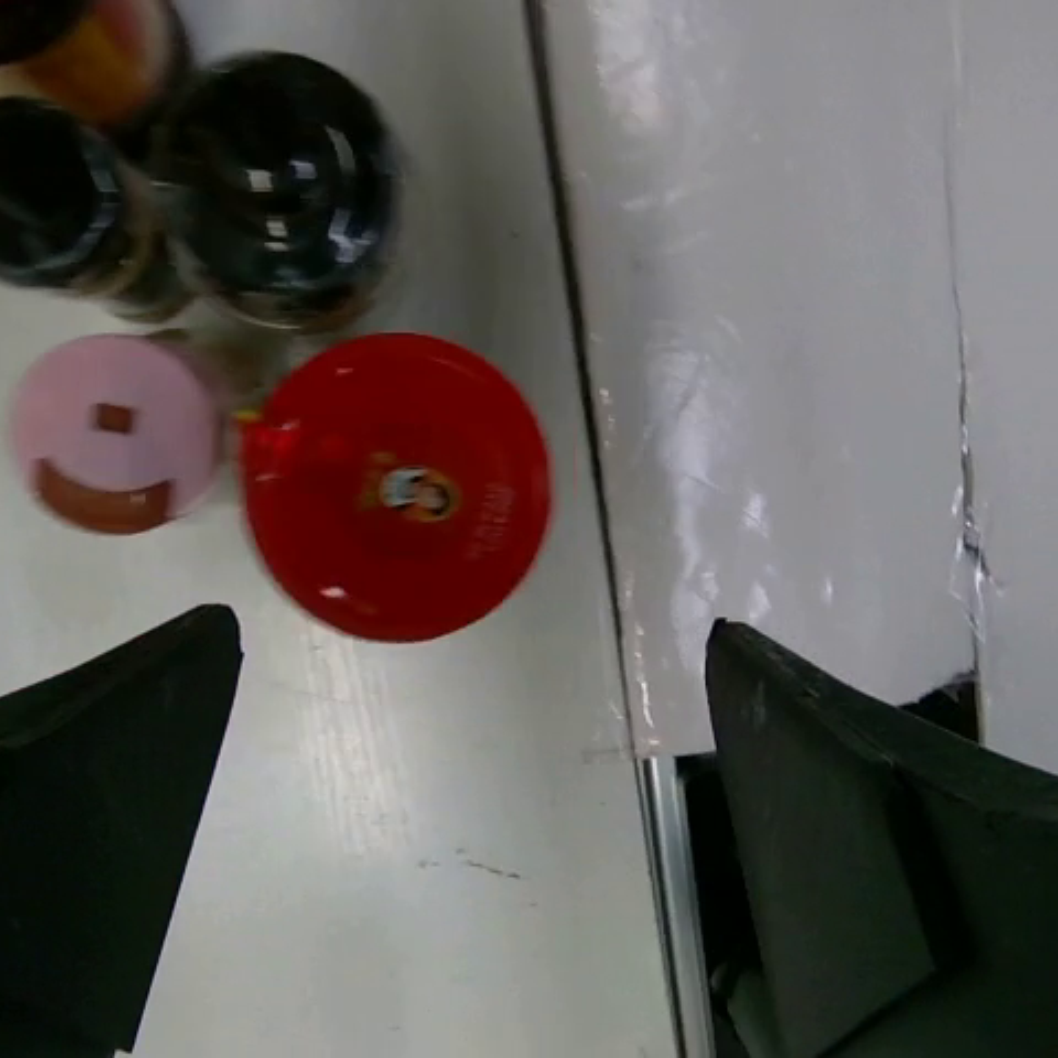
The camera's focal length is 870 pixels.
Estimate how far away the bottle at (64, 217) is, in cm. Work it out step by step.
True span ~ 3.8 cm
Edge pixels: (3, 279), (121, 161)
Span in the image = sqrt((121 - 3)**2 + (279 - 161)**2) = 167 px
Depth = focal length * true span / span in the image = 870 * 3.8 / 167 = 19.8 cm
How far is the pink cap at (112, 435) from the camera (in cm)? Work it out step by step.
True span ~ 4.7 cm
Edge pixels: (12, 435), (221, 435)
Span in the image = 221 - 12 = 209 px
Depth = focal length * true span / span in the image = 870 * 4.7 / 209 = 19.6 cm
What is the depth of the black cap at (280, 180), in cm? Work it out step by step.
True span ~ 5.3 cm
Edge pixels: (243, 55), (314, 294)
Span in the image = sqrt((314 - 243)**2 + (294 - 55)**2) = 249 px
Depth = focal length * true span / span in the image = 870 * 5.3 / 249 = 18.5 cm
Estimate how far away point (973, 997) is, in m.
0.067
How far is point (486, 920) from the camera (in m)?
0.343
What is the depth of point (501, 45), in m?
0.298
